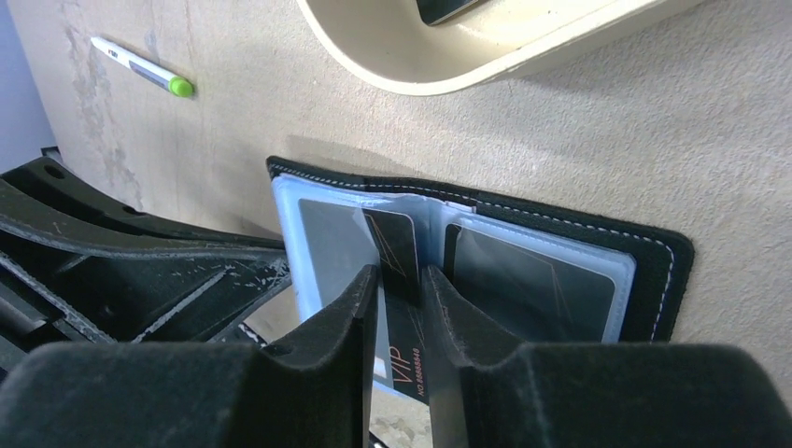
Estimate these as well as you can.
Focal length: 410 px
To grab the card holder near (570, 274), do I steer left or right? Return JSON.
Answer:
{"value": "right"}
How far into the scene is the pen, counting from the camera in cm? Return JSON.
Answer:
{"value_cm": 23.5}
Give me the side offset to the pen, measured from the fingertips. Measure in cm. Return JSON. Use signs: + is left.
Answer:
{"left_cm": 15.0}
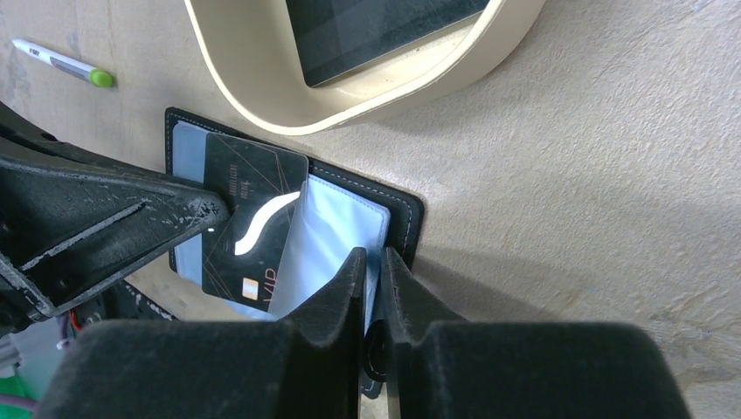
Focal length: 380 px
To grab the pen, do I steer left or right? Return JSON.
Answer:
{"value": "left"}
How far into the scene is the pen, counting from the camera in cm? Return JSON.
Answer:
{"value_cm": 23.9}
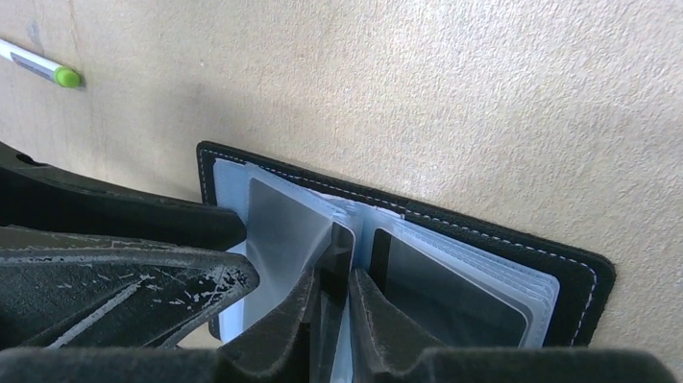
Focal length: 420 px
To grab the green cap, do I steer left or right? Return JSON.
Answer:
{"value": "left"}
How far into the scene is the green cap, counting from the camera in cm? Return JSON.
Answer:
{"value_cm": 21.7}
